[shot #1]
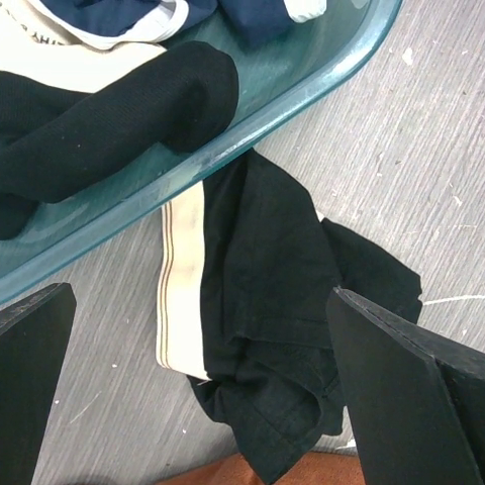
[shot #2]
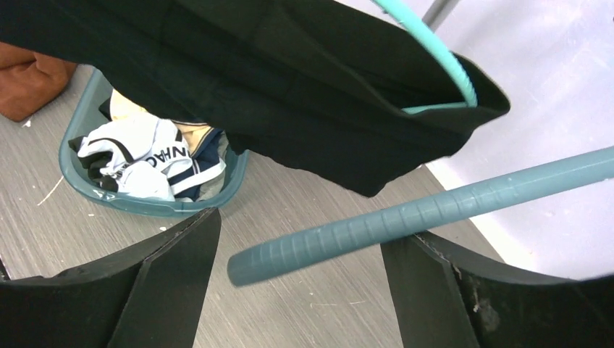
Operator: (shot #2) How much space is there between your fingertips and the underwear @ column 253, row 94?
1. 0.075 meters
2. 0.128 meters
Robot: 2.
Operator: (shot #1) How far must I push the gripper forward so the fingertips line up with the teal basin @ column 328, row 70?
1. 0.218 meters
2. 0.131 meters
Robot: 2.
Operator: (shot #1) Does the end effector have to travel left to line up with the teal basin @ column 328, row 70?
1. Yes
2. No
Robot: 2.
